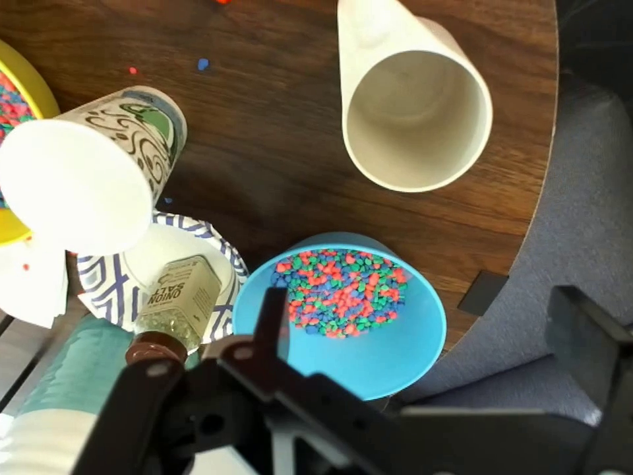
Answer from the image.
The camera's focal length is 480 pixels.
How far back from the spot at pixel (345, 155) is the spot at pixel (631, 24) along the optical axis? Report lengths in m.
Depth difference is 0.797 m.

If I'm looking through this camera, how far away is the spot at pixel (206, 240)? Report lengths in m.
I'd estimate 0.414 m.

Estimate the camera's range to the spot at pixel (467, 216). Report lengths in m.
It's roughly 0.399 m from the lens.

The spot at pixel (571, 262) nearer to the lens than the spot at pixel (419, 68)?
No

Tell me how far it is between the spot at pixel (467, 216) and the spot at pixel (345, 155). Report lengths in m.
My estimate is 0.115 m.

